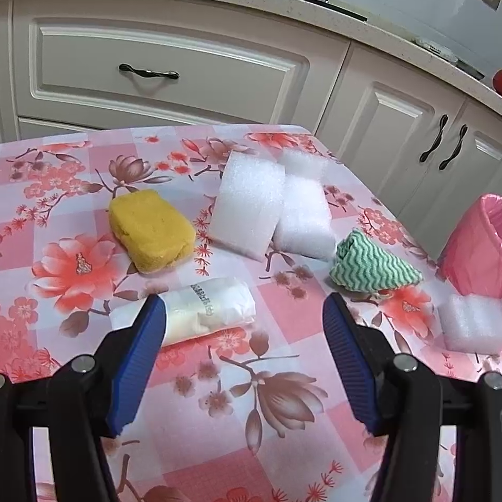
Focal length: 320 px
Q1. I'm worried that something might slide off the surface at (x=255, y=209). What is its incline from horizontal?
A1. ~63 deg

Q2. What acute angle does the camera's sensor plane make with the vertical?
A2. ~46 deg

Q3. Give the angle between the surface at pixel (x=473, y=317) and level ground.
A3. ~15 deg

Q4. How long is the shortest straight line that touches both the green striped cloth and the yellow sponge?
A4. ~11 cm

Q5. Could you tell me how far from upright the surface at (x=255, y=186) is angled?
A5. ~81 deg

